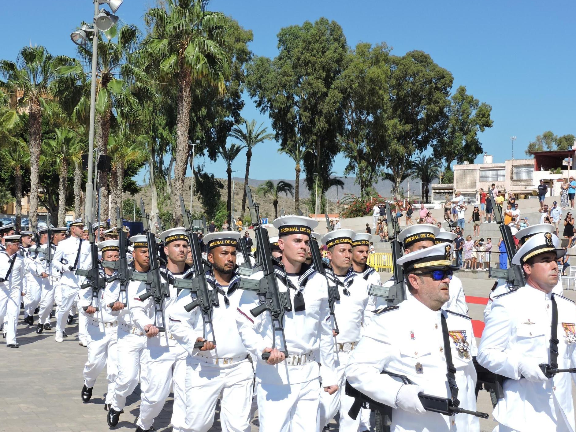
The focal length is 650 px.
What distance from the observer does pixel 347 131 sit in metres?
50.5

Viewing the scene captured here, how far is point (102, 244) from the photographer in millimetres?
10275

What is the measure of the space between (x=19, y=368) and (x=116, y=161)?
27271 mm

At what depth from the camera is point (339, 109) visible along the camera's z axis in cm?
4927

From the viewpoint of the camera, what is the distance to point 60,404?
344 inches

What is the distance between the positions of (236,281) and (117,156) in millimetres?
32472

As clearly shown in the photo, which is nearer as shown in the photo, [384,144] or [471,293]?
[471,293]

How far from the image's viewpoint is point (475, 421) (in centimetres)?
450

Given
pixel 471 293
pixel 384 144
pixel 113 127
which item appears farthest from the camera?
pixel 384 144

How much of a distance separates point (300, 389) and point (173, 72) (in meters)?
22.2

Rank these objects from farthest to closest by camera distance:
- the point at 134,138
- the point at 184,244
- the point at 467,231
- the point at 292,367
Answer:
the point at 134,138
the point at 467,231
the point at 184,244
the point at 292,367

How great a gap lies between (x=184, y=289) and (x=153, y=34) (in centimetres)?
2410

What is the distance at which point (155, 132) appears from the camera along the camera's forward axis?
48450 mm

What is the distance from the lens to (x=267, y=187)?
6389cm

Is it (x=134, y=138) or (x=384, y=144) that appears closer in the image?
(x=134, y=138)

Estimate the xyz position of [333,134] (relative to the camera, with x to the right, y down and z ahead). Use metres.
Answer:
(3.52, -6.35, 50.48)

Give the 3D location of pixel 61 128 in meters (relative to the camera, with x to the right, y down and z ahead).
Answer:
(-14.78, -5.69, 42.68)

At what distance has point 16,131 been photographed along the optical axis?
3285 centimetres

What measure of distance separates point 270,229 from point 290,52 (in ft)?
45.2

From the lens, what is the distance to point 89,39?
23.4 meters

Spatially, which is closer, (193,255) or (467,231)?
(193,255)

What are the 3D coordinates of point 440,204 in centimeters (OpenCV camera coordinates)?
(1157, -89, 4934)

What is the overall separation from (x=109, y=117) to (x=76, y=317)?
9.44m
